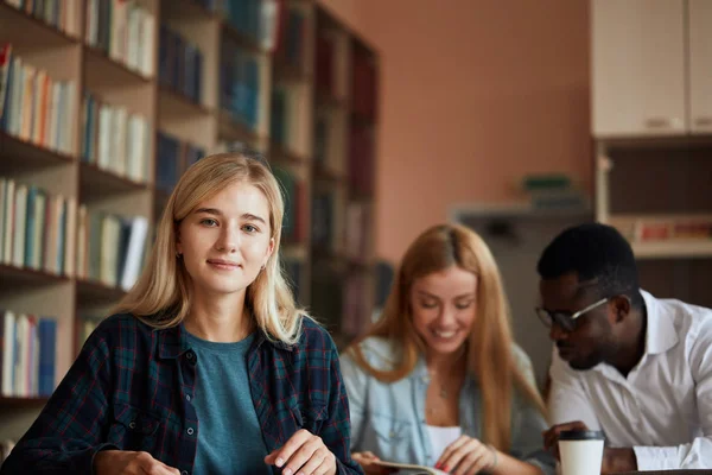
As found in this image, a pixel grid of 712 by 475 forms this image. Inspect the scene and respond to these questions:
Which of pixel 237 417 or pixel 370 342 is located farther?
pixel 370 342

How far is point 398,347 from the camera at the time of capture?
2510 mm

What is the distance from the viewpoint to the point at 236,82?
4793 mm

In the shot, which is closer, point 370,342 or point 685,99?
point 370,342

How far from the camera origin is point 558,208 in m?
6.19

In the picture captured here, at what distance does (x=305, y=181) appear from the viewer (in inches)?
215

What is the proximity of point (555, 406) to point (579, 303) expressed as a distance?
0.77 feet

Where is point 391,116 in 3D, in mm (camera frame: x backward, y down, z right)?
(-6738, -788, 229)

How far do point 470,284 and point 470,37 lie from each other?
4.40m

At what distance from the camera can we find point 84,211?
3623 millimetres

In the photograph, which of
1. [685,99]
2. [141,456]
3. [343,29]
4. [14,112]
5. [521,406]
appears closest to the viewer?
[141,456]

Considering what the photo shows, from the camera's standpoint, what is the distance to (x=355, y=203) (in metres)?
6.27

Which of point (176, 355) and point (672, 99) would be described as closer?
point (176, 355)

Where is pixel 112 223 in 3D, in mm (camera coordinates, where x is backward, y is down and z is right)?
(-3793, -50, -898)

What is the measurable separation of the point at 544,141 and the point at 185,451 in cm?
503

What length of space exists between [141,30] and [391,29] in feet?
10.2

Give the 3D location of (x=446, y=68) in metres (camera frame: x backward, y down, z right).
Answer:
(-6.62, -1.09, 0.58)

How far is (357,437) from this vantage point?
2.43 metres

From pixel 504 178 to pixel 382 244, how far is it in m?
0.89

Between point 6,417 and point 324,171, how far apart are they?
8.64 feet

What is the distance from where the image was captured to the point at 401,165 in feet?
21.8

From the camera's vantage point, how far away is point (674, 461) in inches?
74.2

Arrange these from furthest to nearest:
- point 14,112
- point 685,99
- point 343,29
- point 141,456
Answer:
point 343,29 > point 685,99 > point 14,112 > point 141,456
